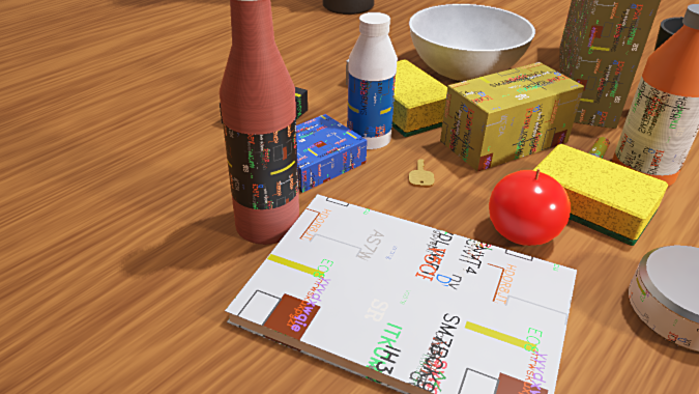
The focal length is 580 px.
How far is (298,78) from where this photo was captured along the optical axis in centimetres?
77.8

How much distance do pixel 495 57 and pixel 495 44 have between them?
0.399ft

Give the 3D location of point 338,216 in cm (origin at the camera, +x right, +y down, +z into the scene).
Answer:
(-1.1, 1.7, 53.0)

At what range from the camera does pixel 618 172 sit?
560 mm

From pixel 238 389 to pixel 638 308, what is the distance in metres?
0.31

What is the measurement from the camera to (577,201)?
0.54 meters

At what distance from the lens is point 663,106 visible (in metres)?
0.55

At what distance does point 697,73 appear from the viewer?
527mm

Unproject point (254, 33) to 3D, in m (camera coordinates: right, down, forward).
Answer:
(-0.069, -0.117, 0.413)

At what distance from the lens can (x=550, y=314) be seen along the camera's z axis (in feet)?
1.46

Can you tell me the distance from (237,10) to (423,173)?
0.27 metres

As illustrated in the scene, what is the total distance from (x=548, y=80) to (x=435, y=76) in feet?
0.63

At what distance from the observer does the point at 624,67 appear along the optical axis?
645 millimetres

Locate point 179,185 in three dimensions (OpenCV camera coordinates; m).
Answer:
(-0.173, -0.012, 0.584)

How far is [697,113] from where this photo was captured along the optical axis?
55.0 cm

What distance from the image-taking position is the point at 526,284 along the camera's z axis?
47.0cm
